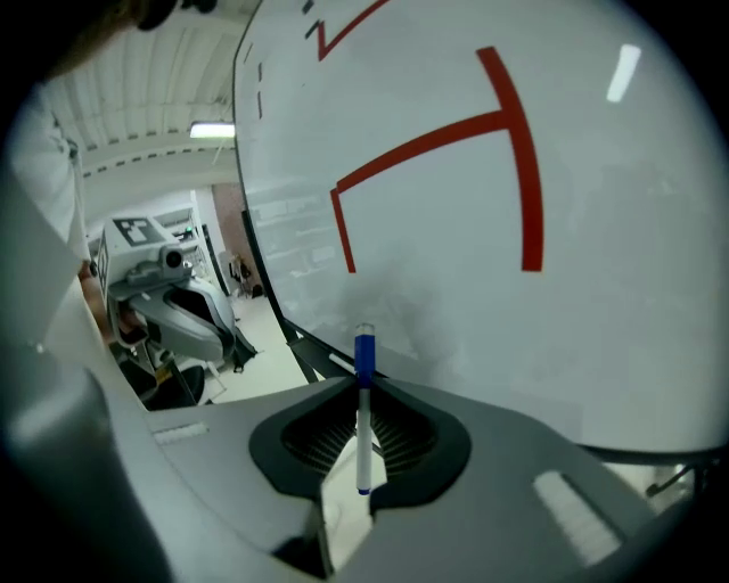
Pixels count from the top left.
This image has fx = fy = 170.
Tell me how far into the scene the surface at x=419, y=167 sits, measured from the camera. roughly 8.7 cm
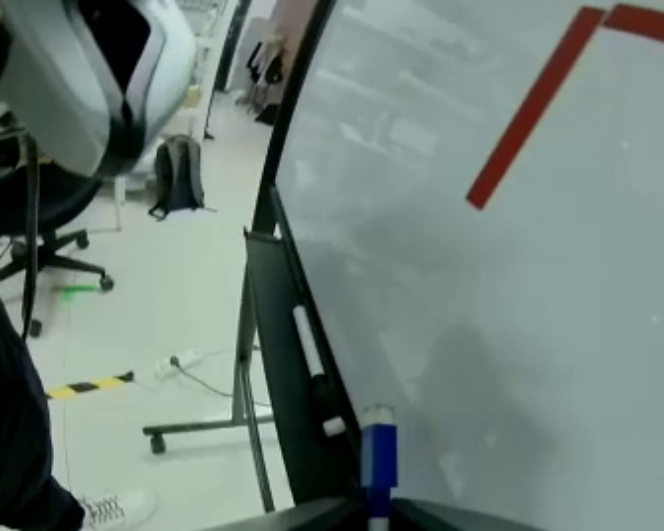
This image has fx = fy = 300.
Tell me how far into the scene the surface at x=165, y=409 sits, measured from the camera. roughly 84.1 cm
